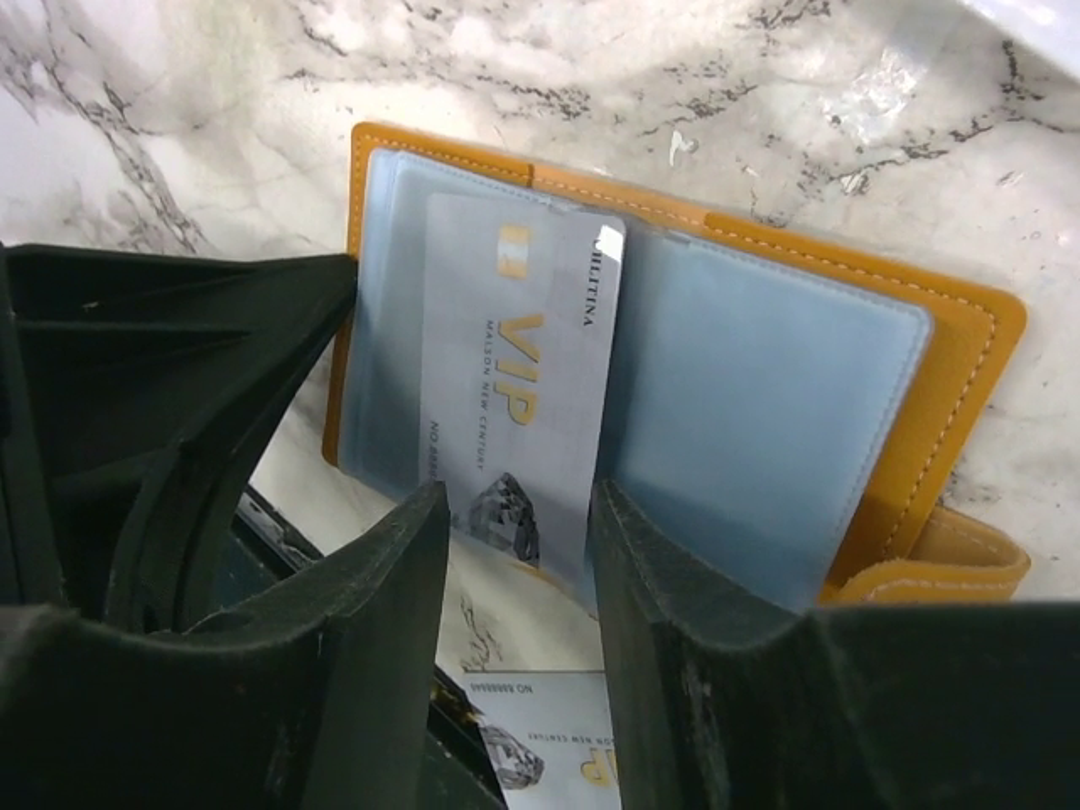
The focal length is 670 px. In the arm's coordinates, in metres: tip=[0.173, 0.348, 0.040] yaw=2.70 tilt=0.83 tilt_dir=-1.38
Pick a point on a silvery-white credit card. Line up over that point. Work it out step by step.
Silvery-white credit card: at (525, 373)
Spot straight below the gripper: (543, 482)
Offset right in the picture ≈ -0.004 m
Offset up in the picture ≈ 0.026 m
Picture right, in the arm's axes = (cos(yaw), sin(yaw)) = (cos(2.70), sin(2.70)) = (-0.904, 0.427)
Picture up, in the arm's axes = (-sin(yaw), cos(yaw)) = (-0.427, -0.904)
Move = offset right × picture right + offset up × picture up = -0.004 × (-0.904, 0.427) + 0.026 × (-0.427, -0.904) = (-0.007, -0.025) m
New position = tip + move = (0.173, 0.348) + (-0.007, -0.025) = (0.166, 0.323) m
Distance to move = √((-0.007)² + (-0.025)²) = 0.026 m
Already lined up (within 0.02 m)? 0.026 ≥ 0.02, so no
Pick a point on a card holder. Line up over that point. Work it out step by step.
Card holder: at (945, 338)
Spot straight below the gripper: (543, 482)
Offset right in the picture ≈ 0.078 m
Offset up in the picture ≈ 0.038 m
Picture right, in the arm's axes = (cos(yaw), sin(yaw)) = (cos(2.70), sin(2.70)) = (-0.904, 0.427)
Picture up, in the arm's axes = (-sin(yaw), cos(yaw)) = (-0.427, -0.904)
Move = offset right × picture right + offset up × picture up = 0.078 × (-0.904, 0.427) + 0.038 × (-0.427, -0.904) = (-0.087, -0.001) m
New position = tip + move = (0.173, 0.348) + (-0.087, -0.001) = (0.086, 0.347) m
Distance to move = √((-0.087)² + (-0.001)²) = 0.087 m
Already lined up (within 0.02 m)? 0.087 ≥ 0.02, so no
